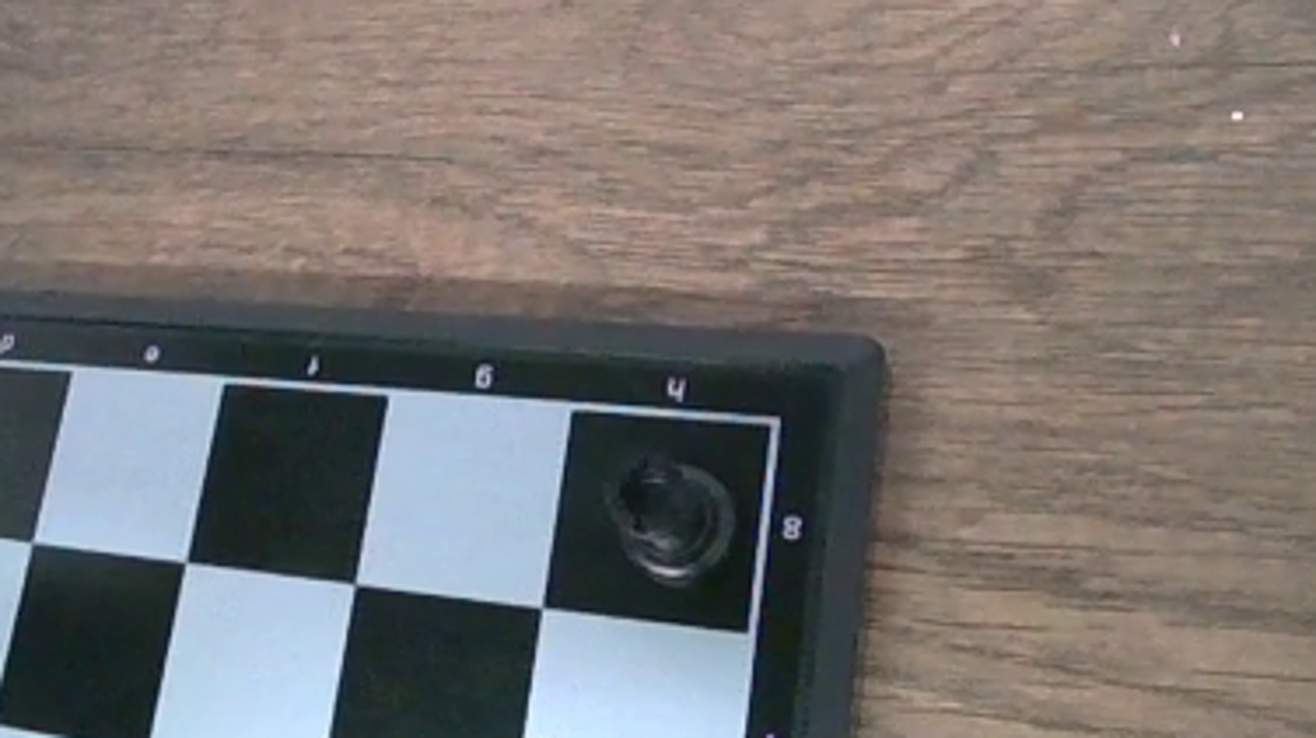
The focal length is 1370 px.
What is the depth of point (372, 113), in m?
0.263
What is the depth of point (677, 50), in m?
0.247
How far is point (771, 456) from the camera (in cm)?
20.5
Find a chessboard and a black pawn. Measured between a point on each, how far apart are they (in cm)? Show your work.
Chessboard: at (229, 554), depth ≈ 22.7 cm
Black pawn: at (673, 512), depth ≈ 18.4 cm
Difference in the image plane ≈ 7.0 cm
Depth difference = 22.7 − 18.4 = 4.3 cm
Straight-line distance = √(difference in the image plane² + depth difference²) = √(7.0² + 4.3²) = 8.2 cm
